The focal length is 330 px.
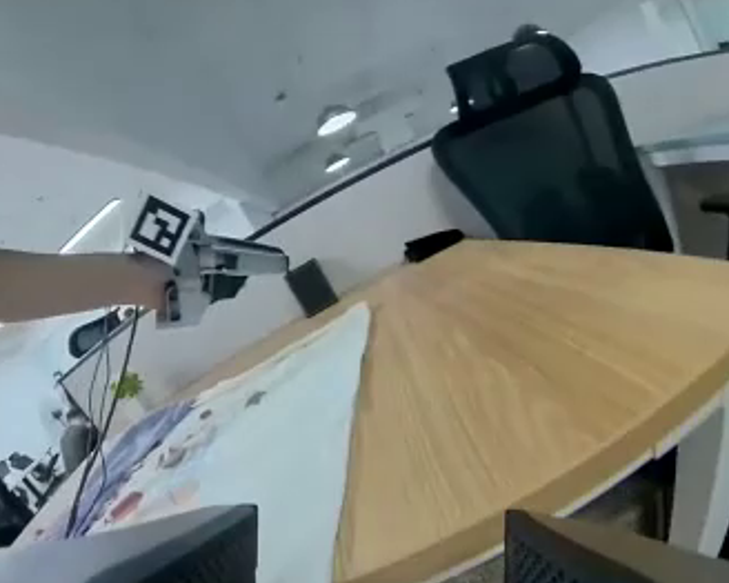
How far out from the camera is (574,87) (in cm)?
72.5

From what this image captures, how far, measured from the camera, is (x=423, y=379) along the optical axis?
0.862 feet

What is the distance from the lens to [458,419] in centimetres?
19.3

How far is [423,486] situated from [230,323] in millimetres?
846

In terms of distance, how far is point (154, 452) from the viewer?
1.476ft

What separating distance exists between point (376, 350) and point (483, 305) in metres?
0.13

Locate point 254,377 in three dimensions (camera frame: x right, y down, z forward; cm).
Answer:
(-18.7, 14.1, 54.0)

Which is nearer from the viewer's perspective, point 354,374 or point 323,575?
point 323,575

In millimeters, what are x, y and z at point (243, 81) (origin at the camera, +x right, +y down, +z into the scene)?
(-1520, -2697, 3926)

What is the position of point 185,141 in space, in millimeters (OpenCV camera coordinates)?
(-1723, -1500, 3021)

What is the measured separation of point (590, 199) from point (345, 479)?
0.84 metres

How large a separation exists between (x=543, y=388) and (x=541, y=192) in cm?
71.4

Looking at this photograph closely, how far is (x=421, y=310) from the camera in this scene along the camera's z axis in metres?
0.43

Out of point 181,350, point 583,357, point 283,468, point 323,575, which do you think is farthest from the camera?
point 181,350

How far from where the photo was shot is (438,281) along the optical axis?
0.53 metres

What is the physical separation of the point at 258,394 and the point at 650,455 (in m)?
0.44

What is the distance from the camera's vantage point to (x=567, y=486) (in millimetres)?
119

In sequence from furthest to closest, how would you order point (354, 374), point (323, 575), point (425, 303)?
point (425, 303)
point (354, 374)
point (323, 575)

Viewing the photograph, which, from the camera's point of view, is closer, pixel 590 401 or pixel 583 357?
pixel 590 401

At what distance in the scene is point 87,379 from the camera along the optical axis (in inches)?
34.47

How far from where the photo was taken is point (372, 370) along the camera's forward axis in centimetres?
33.3

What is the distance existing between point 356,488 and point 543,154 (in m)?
0.85

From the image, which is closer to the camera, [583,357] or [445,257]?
[583,357]
